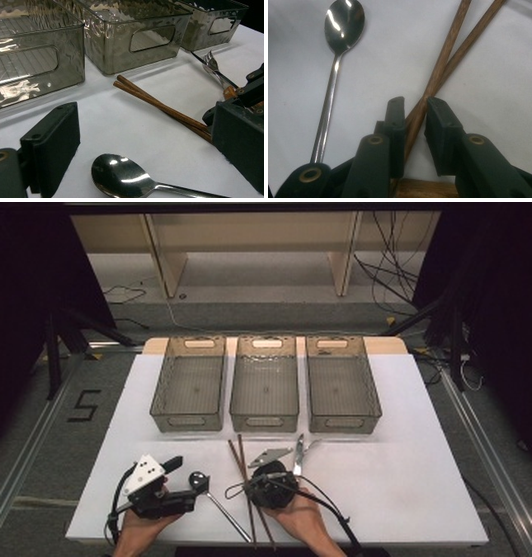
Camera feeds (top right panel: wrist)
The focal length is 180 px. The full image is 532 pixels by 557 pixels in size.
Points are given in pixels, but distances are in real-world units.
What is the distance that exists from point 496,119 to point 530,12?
0.090 meters

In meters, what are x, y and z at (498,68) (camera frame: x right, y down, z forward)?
(0.067, -0.021, 0.123)

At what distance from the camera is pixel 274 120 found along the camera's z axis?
13.7 centimetres

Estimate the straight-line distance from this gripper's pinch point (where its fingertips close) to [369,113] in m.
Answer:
0.033

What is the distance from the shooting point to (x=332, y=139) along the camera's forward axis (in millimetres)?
123

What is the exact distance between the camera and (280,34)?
0.173m

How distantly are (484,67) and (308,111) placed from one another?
13.3 centimetres

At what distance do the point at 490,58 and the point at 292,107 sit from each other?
15.2 centimetres

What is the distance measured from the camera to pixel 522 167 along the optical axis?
0.322ft

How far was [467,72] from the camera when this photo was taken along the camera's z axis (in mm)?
125

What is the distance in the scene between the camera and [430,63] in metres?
0.133

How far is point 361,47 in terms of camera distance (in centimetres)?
15.0

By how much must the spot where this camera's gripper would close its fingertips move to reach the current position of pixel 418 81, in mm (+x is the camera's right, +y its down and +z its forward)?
(5, -19, 16)

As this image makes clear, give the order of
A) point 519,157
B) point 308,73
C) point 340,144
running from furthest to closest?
point 308,73
point 340,144
point 519,157

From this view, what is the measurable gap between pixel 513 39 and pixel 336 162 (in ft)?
0.494

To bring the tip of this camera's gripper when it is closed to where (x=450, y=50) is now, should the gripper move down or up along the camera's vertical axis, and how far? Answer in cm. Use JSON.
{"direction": "up", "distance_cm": 4.2}

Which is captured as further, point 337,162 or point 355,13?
point 355,13

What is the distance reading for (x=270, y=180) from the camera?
4.71 inches

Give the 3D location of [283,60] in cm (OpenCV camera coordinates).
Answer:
(-10.5, -3.4, 15.9)

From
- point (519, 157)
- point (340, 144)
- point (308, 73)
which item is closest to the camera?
point (519, 157)

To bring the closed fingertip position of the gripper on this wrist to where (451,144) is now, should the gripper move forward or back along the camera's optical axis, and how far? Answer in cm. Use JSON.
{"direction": "back", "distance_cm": 4.3}

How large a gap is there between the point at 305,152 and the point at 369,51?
0.293 ft

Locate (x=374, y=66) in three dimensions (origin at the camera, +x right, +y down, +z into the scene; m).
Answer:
(-0.020, -0.025, 0.140)

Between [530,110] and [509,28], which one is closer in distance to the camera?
[530,110]

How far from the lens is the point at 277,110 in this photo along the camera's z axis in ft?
0.460

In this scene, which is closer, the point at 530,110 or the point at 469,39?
the point at 530,110

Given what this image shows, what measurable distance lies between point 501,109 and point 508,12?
0.081 metres
